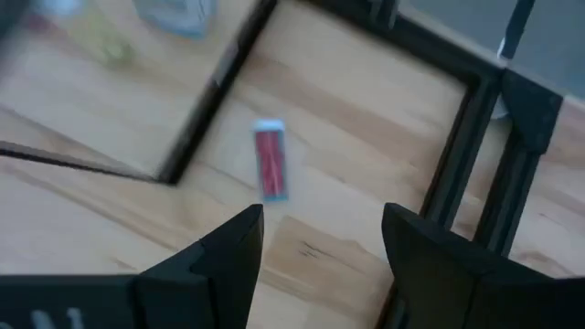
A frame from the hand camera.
From end to end, how long is the red bottle, in cm?

6.7

please estimate depth for the red bottle
In cm, please.

24.0

Tell me the width of the red bottle in the real world. In cm, please.

2.3

